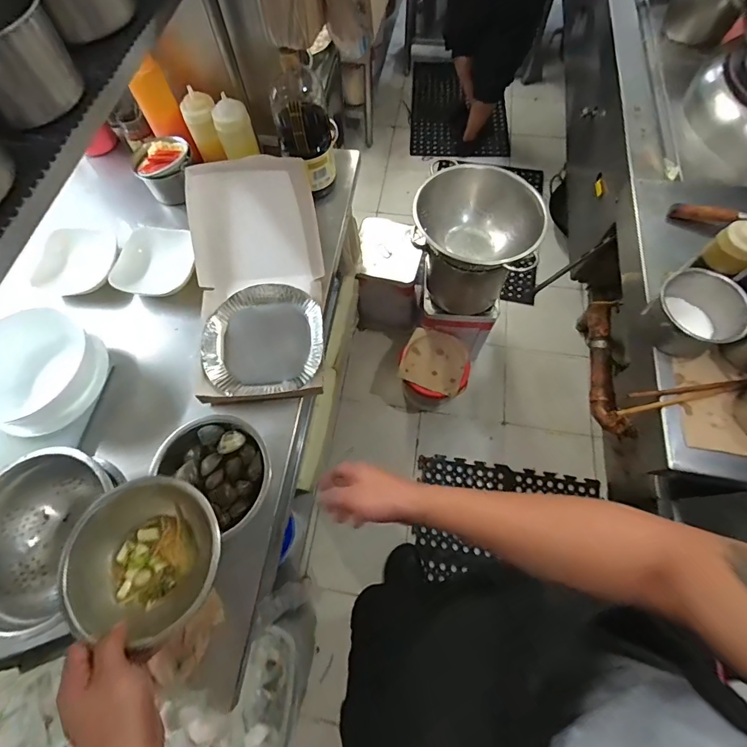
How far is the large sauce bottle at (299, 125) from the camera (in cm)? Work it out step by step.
Endpoints: (285, 53), (321, 197)
Actual size ≈ 28.6 cm
Apparent size = sqrt((321 - 285)^2 + (197 - 53)^2) = 148 px
Focal length ≈ 420 px
Distance = focal length * actual size / apparent size = 420 * 28.6 / 148 = 81.2 cm
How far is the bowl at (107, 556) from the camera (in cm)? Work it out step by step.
Endpoints: (142, 476), (142, 661)
Actual size ≈ 20.1 cm
Apparent size = 661 - 476 = 185 px
Distance = focal length * actual size / apparent size = 420 * 20.1 / 185 = 45.6 cm
